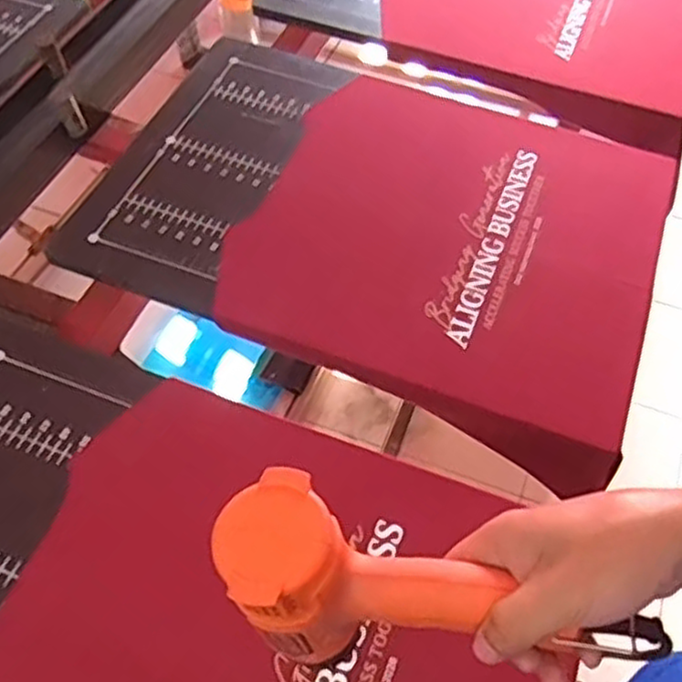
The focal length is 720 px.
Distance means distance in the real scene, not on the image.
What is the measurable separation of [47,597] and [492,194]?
58.9 centimetres

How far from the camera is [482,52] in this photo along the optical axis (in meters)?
1.037

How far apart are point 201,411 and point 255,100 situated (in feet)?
1.463

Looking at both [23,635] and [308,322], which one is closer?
[23,635]

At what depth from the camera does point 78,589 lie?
584 mm

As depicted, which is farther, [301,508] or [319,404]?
[319,404]

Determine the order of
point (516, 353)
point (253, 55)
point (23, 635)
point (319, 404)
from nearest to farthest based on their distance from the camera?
point (23, 635)
point (516, 353)
point (253, 55)
point (319, 404)

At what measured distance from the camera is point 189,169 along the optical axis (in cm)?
83.4

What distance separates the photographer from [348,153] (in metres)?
0.848

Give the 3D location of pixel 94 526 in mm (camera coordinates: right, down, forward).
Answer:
(-199, 150, 602)

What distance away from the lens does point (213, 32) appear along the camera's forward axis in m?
2.426

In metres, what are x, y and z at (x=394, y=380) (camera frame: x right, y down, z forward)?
(0.052, 0.037, 0.690)

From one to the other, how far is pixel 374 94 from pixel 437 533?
55.6 centimetres

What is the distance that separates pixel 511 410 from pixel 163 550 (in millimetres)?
325

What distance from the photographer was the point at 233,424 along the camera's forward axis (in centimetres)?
63.6

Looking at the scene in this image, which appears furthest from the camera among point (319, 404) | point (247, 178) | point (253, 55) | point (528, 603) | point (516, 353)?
point (319, 404)

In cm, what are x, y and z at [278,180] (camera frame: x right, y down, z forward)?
(-7.1, -18.1, 80.8)

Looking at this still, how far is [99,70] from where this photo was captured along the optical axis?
2.993ft

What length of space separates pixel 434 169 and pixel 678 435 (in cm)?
117.4

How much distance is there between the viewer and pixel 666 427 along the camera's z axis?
1.691 metres

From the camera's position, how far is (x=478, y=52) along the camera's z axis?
1.040 meters

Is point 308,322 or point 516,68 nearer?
point 308,322

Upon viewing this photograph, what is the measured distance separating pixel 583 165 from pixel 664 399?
1.046 metres
